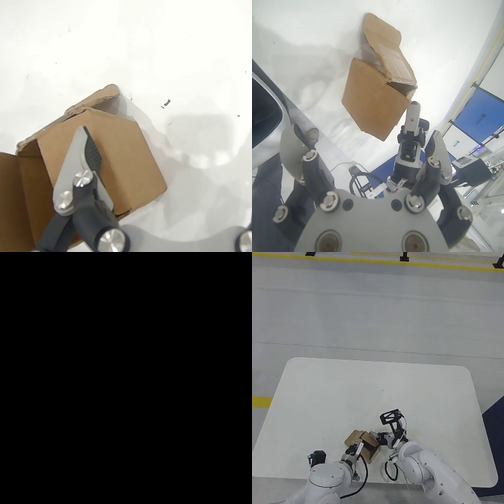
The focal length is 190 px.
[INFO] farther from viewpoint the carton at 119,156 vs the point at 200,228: point at 200,228
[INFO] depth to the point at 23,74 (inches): 12.3
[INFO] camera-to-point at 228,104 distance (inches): 7.0
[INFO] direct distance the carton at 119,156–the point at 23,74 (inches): 9.4
